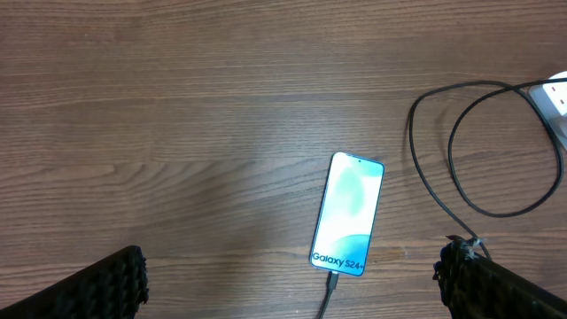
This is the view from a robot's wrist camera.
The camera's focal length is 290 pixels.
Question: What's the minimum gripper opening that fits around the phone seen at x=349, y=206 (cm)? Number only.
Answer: 7.5

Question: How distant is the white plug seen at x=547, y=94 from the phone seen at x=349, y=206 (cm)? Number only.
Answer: 34.1

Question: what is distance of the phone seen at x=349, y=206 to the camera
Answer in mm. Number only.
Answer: 394

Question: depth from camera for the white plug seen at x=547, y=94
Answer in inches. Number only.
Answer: 16.5

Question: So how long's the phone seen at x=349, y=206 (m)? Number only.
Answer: 0.158

